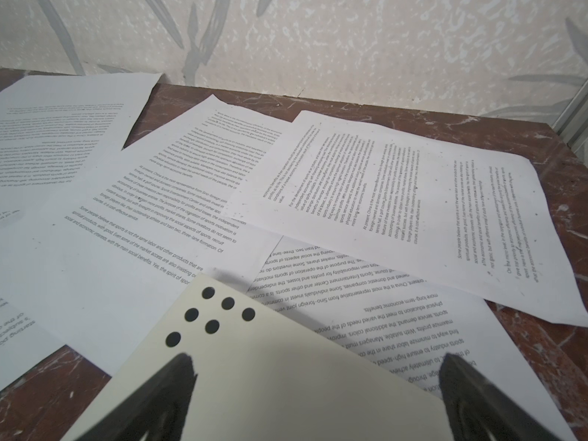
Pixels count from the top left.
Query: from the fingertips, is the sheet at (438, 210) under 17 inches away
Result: yes
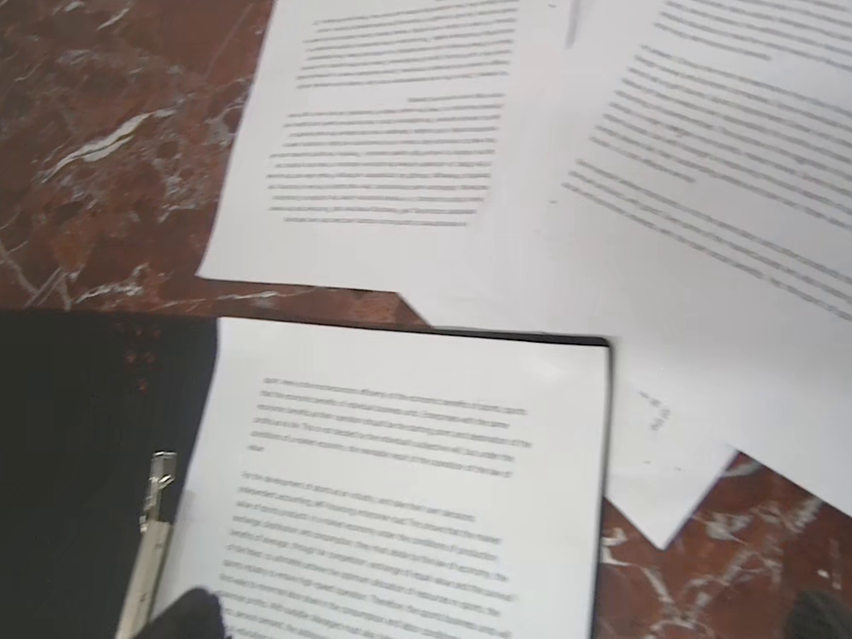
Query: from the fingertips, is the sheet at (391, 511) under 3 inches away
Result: no
